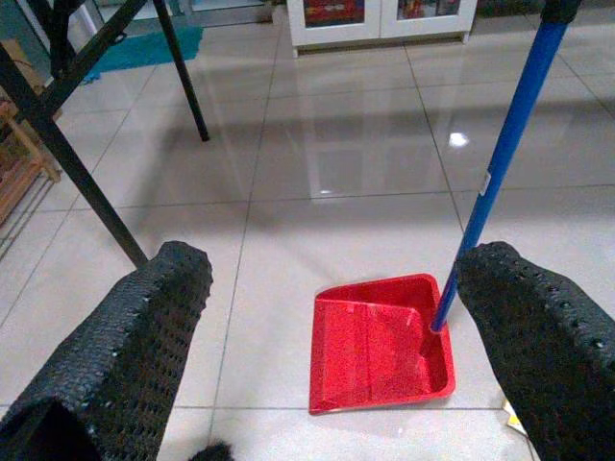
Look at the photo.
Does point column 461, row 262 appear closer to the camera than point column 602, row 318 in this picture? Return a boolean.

False

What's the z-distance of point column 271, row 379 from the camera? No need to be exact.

About 79 centimeters from the camera.

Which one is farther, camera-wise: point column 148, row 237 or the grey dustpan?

I can't see the grey dustpan here.

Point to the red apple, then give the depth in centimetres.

I don't see a red apple.

